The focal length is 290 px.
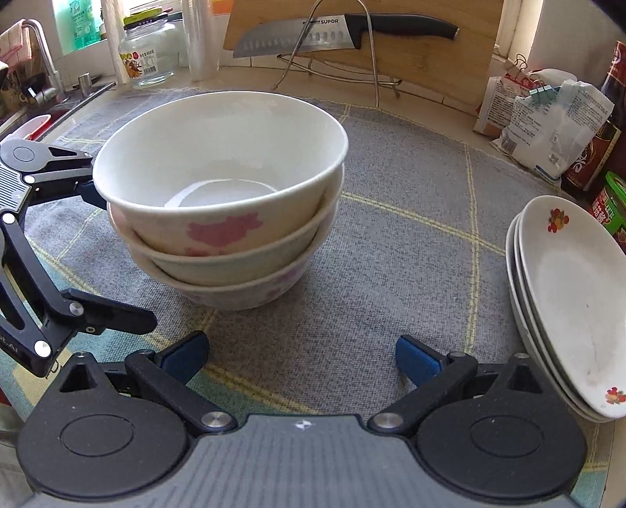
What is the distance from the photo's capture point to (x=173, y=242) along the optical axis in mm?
90

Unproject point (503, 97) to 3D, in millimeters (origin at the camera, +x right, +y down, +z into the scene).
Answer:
(260, -221, 261)

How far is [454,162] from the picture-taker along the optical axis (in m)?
0.261

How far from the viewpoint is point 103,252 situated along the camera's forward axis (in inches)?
7.27

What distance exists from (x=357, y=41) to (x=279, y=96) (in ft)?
0.733

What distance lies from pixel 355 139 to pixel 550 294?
228 mm

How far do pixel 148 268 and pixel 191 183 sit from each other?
0.223ft

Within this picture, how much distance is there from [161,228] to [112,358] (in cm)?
11.1

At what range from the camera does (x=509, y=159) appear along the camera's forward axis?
0.284 meters

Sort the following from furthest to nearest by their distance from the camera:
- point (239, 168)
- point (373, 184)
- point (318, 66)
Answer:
point (318, 66)
point (373, 184)
point (239, 168)

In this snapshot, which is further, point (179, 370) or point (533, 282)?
point (533, 282)

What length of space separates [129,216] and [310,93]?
13.28 inches

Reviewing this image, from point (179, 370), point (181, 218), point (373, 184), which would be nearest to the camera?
point (181, 218)

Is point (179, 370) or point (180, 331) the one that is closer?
point (179, 370)

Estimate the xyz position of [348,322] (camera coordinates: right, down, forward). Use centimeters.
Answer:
(2.6, 3.1, 16.1)

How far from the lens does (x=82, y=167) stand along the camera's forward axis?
0.163 m

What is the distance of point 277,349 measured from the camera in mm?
151

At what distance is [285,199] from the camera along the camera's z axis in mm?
80

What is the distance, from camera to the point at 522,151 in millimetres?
263

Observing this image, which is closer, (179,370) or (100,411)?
(100,411)

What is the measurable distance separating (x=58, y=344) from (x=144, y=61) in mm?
497

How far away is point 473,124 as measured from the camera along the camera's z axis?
13.05 inches

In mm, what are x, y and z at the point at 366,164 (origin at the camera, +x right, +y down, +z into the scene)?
(57, -93, 246)
